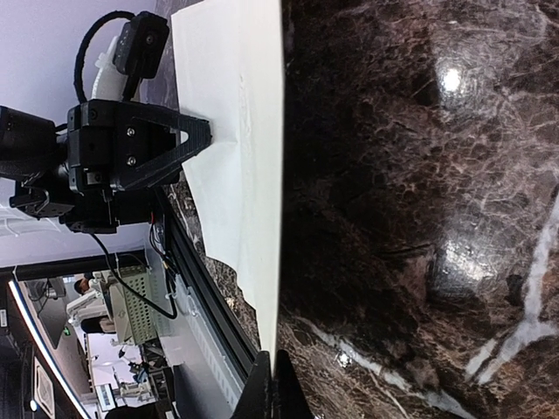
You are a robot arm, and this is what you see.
Q: From this vantage point, how far off is point [340, 257]?
A. 11.5 cm
B. 3.0 cm
C. 5.9 cm
A: A.
Q: From this vantage point, how far off is point [178, 250]?
A. 36.1 cm
B. 104.1 cm
C. 176.9 cm
D. 61.3 cm
A: A.
Q: From this vantage point, how far off is point [110, 388]?
A. 264.8 cm
B. 464.9 cm
C. 150.8 cm
A: A.
Q: From this vantage point, how far off is point [28, 83]?
A. 8.8 cm
B. 41.8 cm
C. 19.2 cm
A: B.
Q: From this vantage point, how far off is point [446, 121]?
A. 3.5 cm
B. 7.0 cm
A: B.
Q: From this vantage point, how far off is point [191, 106]?
A. 88.2 cm
B. 8.7 cm
C. 40.8 cm
D. 18.9 cm
A: D.
Q: Could you estimate how far point [167, 319] is from the camera?
A. 53.7 cm
B. 25.0 cm
C. 115.3 cm
A: A.
